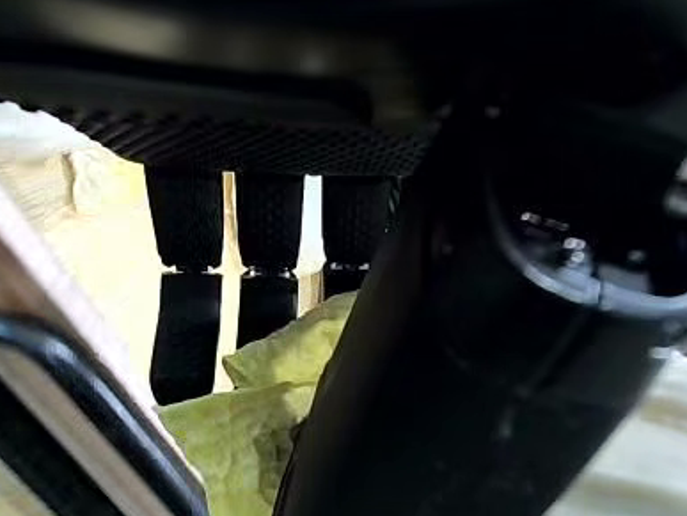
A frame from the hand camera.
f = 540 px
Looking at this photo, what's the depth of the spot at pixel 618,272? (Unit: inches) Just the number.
2.1
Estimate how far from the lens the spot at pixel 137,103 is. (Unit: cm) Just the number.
6.6
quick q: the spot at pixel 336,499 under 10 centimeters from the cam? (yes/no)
Yes
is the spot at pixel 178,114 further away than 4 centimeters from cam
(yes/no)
Yes
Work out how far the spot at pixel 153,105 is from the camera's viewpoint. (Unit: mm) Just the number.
67
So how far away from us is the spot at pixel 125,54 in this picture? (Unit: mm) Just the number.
55
